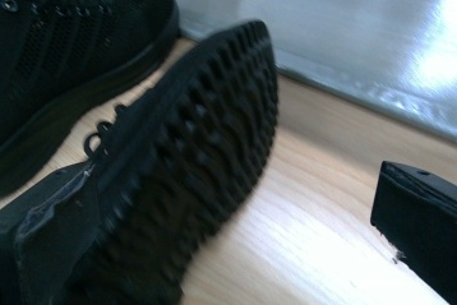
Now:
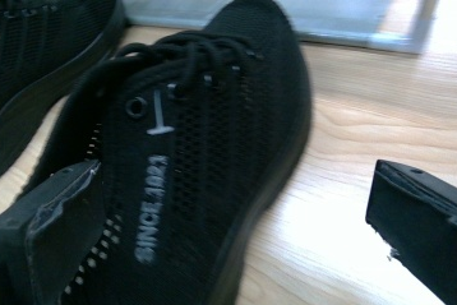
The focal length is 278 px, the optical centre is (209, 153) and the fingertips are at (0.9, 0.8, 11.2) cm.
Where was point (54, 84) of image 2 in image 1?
[90, 95]
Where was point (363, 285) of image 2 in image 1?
out of view
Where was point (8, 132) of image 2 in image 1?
[34, 143]
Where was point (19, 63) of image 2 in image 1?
[62, 68]
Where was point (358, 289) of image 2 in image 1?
out of view
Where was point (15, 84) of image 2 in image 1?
[52, 91]
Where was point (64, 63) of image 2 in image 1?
[107, 72]
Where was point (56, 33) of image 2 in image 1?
[107, 39]
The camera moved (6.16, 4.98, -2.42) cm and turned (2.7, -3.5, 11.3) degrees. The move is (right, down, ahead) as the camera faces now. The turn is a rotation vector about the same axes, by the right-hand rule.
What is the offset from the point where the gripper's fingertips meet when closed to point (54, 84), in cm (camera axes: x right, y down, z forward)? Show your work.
Same point in image 1: (90, 95)
Lens distortion: small
Without the rotation = (90, 95) rotated by (-2.7, 3.5, -11.3) degrees = (103, 132)
Shift in x = 103 - 54 = 49 px
Pixels from centre = 103 - 209 = -106 px
Depth = (focal length × move right - pixels from centre × move ahead) / shift = (278 × 6.16 - (-106) × (-2.42)) / 49 = (1712.48 - 256.52) / 49 = 1455.96 / 49 = 29.7 cm
Right of the camera ≈ -16.8 cm
Down from the camera ≈ -7.4 cm
From the fingertips = (right, down, depth) - fingertips = (-16.8, -7.4, 29.7) - (0.9, 0.8, 11.2) = (-17.7, -8.2, 18.5) cm
Would closing now pinch that exact spot? no
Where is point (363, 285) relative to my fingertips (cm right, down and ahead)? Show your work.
Same point in image 1: out of view, so can't triangulate
Estimated depth ≈ 13.7 cm
Right of the camera = (x - centre x) × depth / focal length = (363 - 209) × 13.7 / 278 = 7.6 cm
Down from the camera = (y - centre y) × depth / focal length = (285 - 153) × 13.7 / 278 = 6.5 cm
From the fingertips = (right, down, depth) - fingertips = (7.6, 6.5, 13.7) - (0.9, 0.8, 11.2) = (6.7, 5.7, 2.5) cm
Would closing now pinch that exact spot? no
